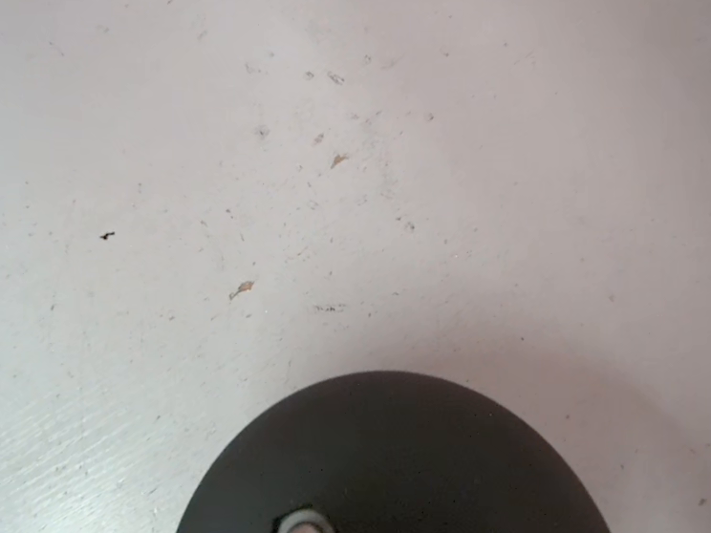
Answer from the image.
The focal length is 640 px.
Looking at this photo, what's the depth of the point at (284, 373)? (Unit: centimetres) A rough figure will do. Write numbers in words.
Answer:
twenty-five centimetres
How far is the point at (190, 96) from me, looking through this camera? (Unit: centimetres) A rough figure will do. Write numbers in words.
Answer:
twenty-eight centimetres
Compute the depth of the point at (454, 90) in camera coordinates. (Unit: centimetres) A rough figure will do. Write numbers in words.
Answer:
twenty-eight centimetres
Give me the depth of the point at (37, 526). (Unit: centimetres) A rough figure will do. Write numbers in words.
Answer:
twenty-four centimetres
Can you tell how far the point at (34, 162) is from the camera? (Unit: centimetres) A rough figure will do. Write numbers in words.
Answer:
twenty-eight centimetres
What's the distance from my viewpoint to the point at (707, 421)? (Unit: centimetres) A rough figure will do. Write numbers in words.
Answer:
twenty-four centimetres
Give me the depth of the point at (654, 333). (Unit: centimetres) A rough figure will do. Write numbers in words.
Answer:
twenty-five centimetres
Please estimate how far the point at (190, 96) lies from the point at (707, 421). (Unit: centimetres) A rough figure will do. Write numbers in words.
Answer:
twenty-four centimetres
